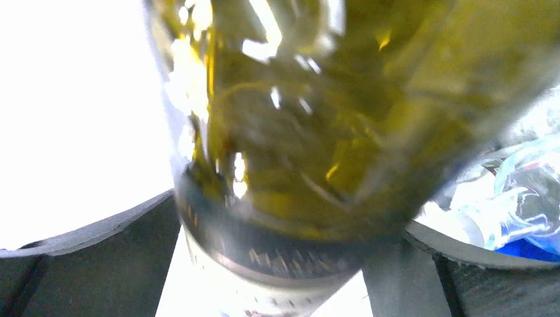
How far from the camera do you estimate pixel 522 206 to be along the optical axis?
189mm

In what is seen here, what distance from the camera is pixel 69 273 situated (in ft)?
0.22

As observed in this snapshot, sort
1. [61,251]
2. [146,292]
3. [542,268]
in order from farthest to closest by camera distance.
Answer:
[146,292], [61,251], [542,268]

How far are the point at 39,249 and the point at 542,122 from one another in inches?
17.97

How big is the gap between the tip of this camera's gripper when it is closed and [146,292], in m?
0.07

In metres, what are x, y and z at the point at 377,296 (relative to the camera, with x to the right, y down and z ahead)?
(0.038, 0.053, 0.110)

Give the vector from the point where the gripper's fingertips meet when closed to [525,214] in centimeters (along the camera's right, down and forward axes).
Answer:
(17.0, 1.8, 3.8)

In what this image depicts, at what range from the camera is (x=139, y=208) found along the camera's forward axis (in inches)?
4.35

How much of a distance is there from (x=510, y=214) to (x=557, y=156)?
6.1 cm

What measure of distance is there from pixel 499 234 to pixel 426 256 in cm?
15.1

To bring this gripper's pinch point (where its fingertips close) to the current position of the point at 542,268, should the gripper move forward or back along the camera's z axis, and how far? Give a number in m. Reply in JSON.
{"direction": "back", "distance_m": 0.106}

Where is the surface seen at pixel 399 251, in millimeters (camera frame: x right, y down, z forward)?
(38, 29, 91)

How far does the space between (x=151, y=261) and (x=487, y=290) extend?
0.11 meters

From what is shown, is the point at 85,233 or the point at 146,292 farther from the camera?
the point at 146,292

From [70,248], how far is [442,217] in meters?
0.20

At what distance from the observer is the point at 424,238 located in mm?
85

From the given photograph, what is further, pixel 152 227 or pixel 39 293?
pixel 152 227

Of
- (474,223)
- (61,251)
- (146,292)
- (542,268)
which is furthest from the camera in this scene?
(474,223)

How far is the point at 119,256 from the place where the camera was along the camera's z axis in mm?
88

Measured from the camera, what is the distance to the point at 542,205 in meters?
0.19

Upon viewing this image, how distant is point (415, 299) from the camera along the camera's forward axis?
0.265 ft

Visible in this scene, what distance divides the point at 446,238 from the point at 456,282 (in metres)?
0.03

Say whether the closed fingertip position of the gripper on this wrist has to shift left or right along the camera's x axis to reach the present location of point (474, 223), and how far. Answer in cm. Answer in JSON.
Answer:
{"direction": "right", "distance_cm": 12.8}

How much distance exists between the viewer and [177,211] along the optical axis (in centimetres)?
13.9

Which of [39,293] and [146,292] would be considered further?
[146,292]

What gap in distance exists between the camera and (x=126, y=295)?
0.09m

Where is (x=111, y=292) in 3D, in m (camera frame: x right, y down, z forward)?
(-0.050, 0.040, 0.085)
